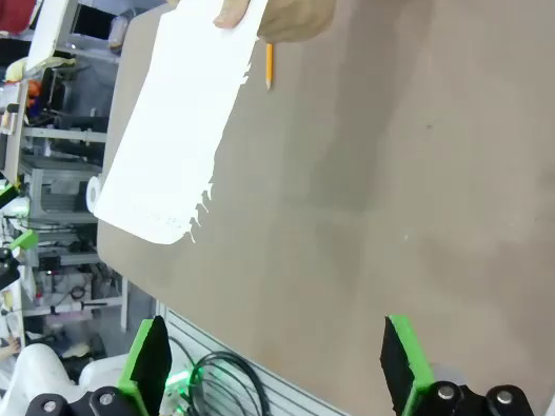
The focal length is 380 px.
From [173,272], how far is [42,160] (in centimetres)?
216.6

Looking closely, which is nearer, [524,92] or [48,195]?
[524,92]

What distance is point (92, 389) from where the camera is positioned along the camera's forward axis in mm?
670

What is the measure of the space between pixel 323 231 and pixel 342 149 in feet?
0.325

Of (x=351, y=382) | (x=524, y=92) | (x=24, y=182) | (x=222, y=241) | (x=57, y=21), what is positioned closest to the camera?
(x=524, y=92)

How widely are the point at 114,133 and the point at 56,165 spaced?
1.750 metres

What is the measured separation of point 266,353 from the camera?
0.508 m

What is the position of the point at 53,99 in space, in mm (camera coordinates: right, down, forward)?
(-2282, -1117, 3322)

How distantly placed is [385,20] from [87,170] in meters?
2.473

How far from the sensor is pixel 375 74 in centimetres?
40.6

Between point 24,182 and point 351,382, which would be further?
point 24,182

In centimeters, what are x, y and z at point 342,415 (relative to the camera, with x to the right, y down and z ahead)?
(11.1, 35.4, 58.0)

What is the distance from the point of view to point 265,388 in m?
0.702

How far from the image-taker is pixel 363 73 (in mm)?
415

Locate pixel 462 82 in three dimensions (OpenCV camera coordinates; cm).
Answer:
(18.6, -12.7, 34.0)

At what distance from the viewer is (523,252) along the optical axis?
300 millimetres

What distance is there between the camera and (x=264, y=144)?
515mm

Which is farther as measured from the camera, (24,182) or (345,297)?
(24,182)

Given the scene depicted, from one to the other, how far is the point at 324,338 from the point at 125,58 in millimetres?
760

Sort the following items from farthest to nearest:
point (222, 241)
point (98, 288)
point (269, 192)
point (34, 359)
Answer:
1. point (98, 288)
2. point (34, 359)
3. point (222, 241)
4. point (269, 192)

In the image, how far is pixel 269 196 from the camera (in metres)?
0.508

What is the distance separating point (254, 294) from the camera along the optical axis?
52.3cm

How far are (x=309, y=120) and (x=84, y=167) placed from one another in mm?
2396
